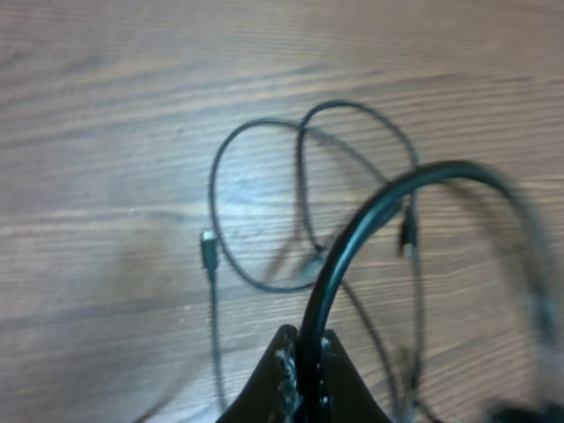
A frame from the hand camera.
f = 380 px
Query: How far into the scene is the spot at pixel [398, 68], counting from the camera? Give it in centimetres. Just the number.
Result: 37.8
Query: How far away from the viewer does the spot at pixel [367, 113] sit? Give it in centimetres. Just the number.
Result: 36.6
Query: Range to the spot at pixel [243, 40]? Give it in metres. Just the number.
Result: 0.340
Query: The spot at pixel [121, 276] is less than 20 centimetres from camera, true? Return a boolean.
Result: False
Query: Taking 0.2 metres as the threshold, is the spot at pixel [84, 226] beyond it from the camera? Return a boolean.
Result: True
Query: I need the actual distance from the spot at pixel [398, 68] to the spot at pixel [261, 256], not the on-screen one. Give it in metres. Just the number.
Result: 0.233
